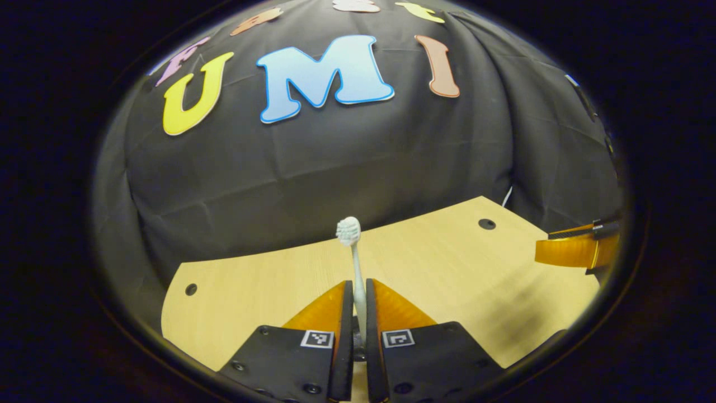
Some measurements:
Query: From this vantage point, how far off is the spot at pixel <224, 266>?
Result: roughly 39.1 cm
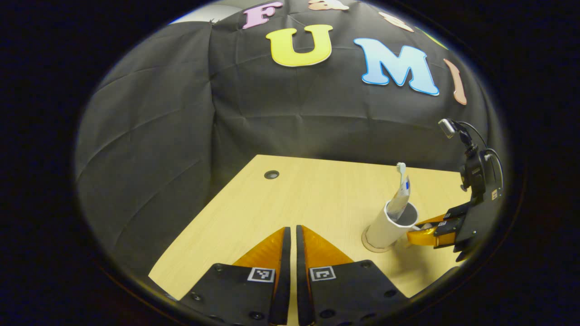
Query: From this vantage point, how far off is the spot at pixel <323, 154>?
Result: roughly 70.9 cm
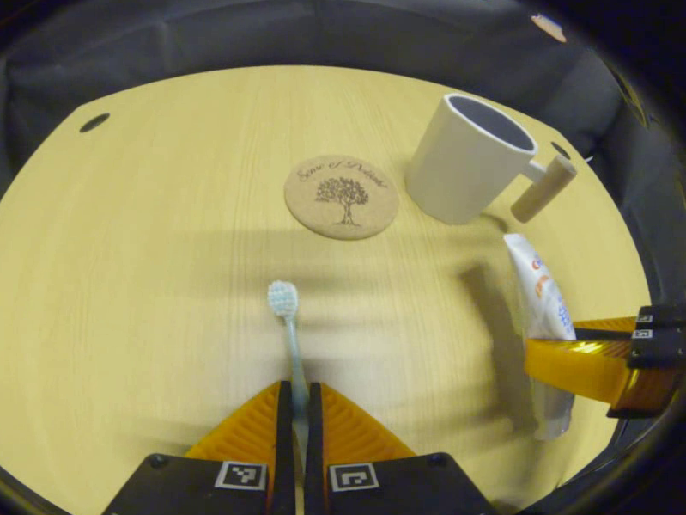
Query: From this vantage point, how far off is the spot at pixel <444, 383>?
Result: roughly 15.6 cm
